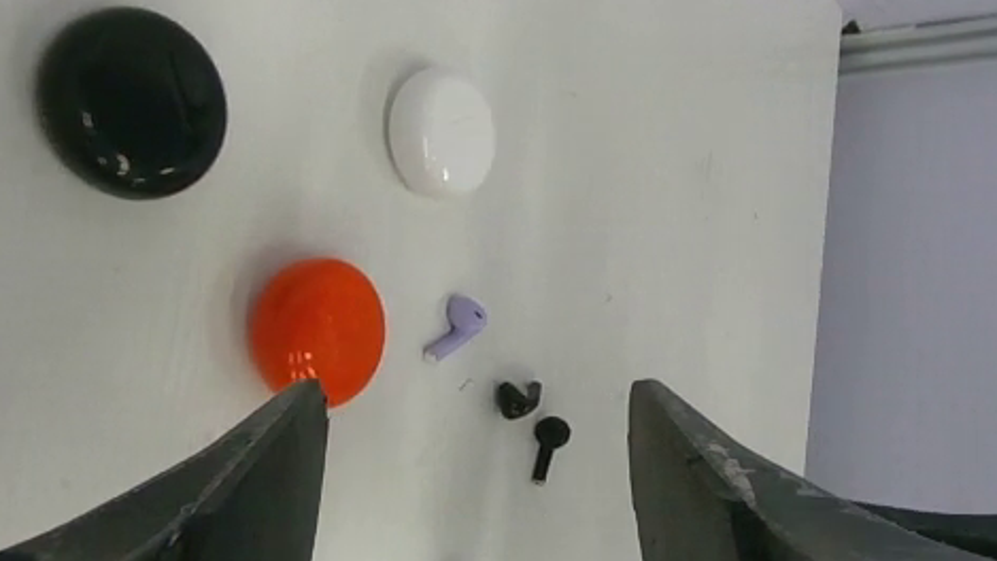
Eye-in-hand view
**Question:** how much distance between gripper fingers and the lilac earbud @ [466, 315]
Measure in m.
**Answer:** The straight-line distance between the gripper tips and the lilac earbud @ [466, 315] is 0.182 metres.

